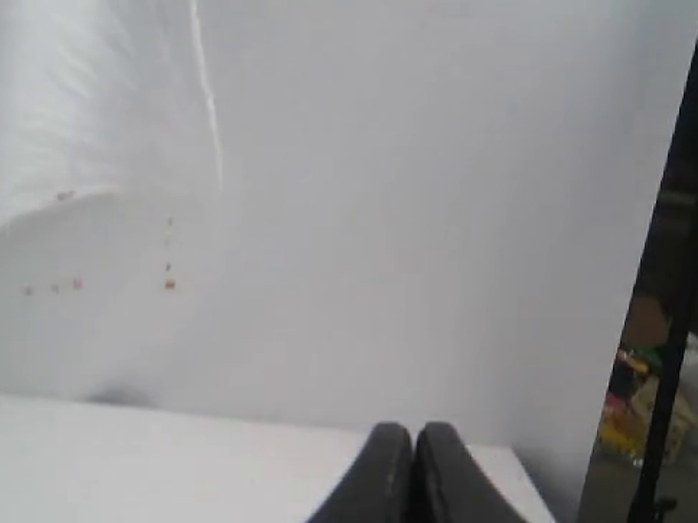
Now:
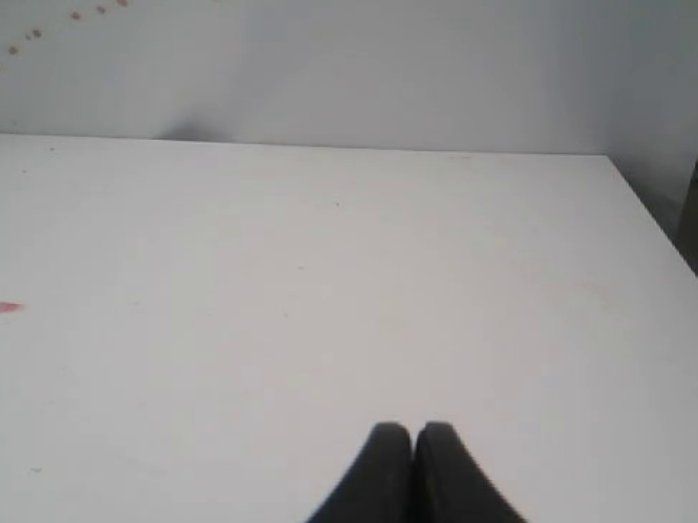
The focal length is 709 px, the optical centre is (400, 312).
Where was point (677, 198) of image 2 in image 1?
[574, 493]
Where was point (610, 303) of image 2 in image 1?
out of view
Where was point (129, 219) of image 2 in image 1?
[36, 489]
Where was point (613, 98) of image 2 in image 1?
[514, 398]
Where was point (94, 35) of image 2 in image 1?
[41, 307]
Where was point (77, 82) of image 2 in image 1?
[13, 346]
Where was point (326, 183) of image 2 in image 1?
[243, 459]
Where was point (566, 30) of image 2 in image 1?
[473, 339]
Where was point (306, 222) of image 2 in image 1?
[218, 501]
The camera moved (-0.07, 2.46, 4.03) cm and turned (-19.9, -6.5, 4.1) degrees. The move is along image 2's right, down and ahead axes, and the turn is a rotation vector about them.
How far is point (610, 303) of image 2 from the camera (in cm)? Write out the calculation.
Same point in image 1: out of view, so can't triangulate
Estimated depth: about 49.3 cm
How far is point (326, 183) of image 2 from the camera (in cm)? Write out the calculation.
Same point in image 1: (243, 459)
Lens distortion: small
Without the rotation = (243, 459) rotated by (19.9, 6.5, -4.1) degrees = (330, 217)
Parallax in y = 217 - 183 = 34 px
Pixels from centre = 217 - 312 = -95 px
Depth = (focal length * move down - pixels from centre * move ahead) / parallax = (709 * 2.46 - (-95) * 4.03) / 34 = (1744.14 - (-382.85)) / 34 = 2126.99 / 34 = 62.6 cm
